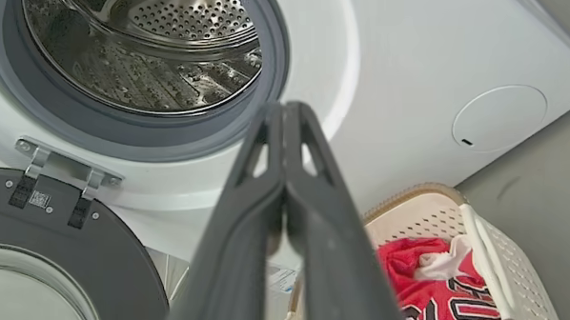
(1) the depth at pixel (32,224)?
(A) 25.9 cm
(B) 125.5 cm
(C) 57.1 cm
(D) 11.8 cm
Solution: C
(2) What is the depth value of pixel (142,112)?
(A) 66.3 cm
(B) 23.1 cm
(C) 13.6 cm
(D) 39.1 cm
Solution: A
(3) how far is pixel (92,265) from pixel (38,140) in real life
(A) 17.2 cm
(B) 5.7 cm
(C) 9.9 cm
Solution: A
